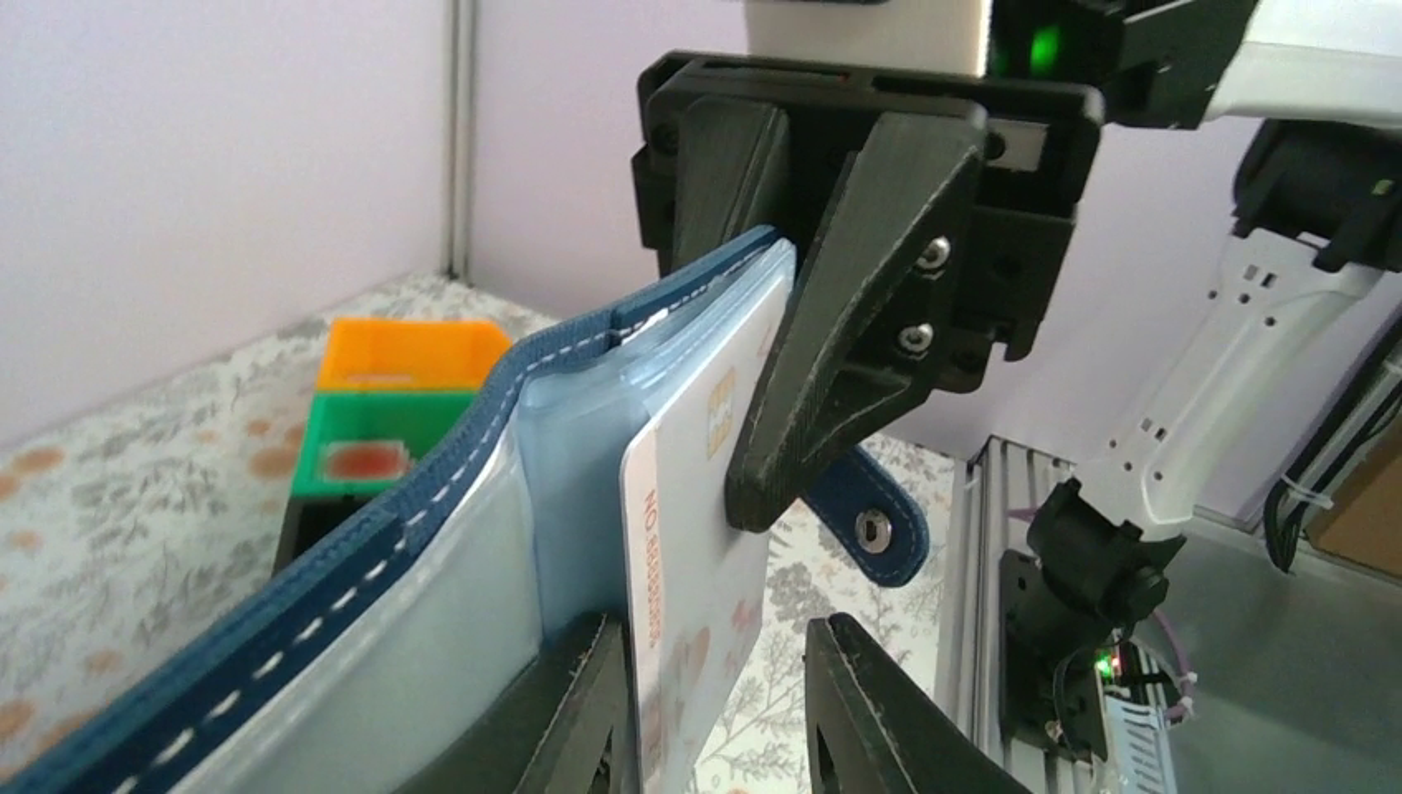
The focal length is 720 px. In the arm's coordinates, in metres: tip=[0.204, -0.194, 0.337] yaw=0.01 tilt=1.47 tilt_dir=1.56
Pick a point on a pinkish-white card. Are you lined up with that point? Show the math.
Pinkish-white card: pixel (703, 530)
Spot straight below the gripper: (685, 771)
Gap right in the image ≈ -0.003 m
Gap up in the image ≈ 0.018 m
Image right, in the arm's axes = (cos(yaw), sin(yaw)) = (cos(0.01), sin(0.01)) = (1.000, 0.010)
Image up, in the arm's axes = (-sin(yaw), cos(yaw)) = (-0.010, 1.000)
Move = gap right * image right + gap up * image up = -0.003 * (1.000, 0.010) + 0.018 * (-0.010, 1.000) = (-0.003, 0.018) m
New position = tip + move = (0.204, -0.194) + (-0.003, 0.018) = (0.201, -0.176) m
Length of the move = sqrt((-0.003)^2 + 0.018^2) = 0.018 m
Lined up (within 0.02 m)? 0.018 < 0.02, so yes
